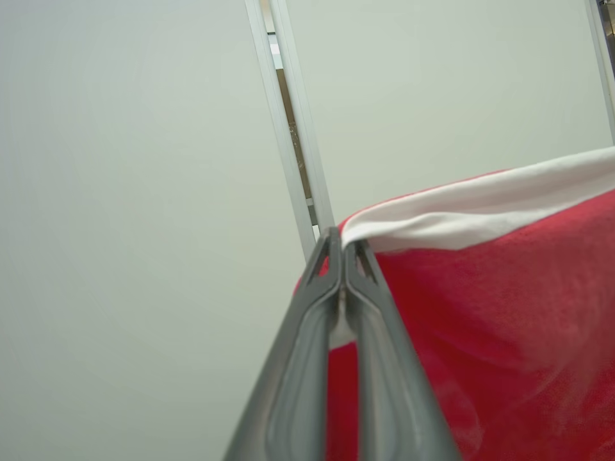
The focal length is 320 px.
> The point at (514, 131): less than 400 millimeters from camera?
No
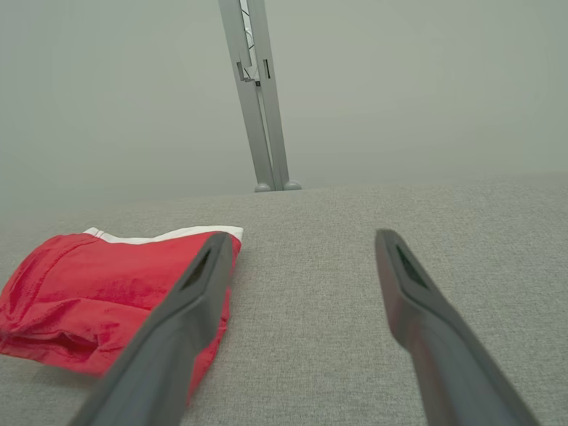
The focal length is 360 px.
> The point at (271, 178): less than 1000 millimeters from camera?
Yes
